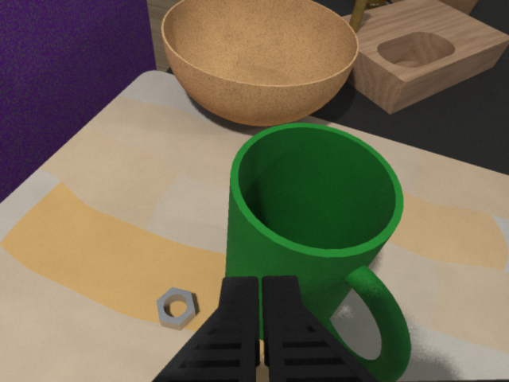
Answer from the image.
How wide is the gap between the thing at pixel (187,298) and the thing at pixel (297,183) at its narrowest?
19mm
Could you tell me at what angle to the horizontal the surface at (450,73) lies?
90°
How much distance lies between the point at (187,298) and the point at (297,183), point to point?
89mm
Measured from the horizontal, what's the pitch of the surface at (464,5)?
90°
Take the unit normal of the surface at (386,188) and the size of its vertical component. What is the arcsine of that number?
0°
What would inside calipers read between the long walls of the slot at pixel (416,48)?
50mm
